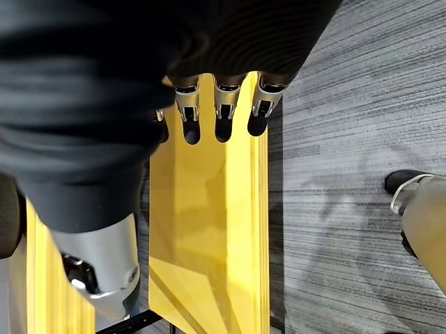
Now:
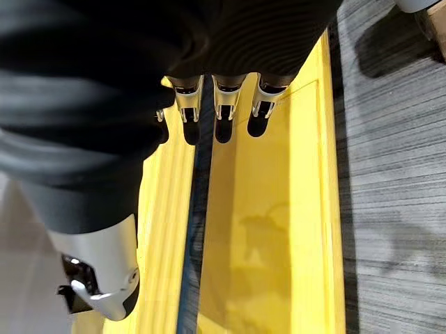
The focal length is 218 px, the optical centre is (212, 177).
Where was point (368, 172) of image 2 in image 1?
[297, 110]
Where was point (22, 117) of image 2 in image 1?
on the gripper
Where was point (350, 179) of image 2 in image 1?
[283, 118]
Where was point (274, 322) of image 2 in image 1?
[214, 251]
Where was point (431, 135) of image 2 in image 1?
[349, 72]
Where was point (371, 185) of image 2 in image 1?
[297, 123]
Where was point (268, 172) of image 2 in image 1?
[205, 114]
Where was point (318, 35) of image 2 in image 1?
on the gripper
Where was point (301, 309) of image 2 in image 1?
[235, 237]
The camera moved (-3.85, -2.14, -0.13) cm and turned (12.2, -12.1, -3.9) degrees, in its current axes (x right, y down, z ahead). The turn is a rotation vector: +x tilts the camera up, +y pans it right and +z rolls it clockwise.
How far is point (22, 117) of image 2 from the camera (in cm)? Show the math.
Same point in image 1: it moves with the camera, so can't triangulate
Estimated depth ≈ 4.5 cm
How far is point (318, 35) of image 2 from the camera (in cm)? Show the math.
Same point in image 1: it moves with the camera, so can't triangulate
Estimated depth ≈ 7.6 cm
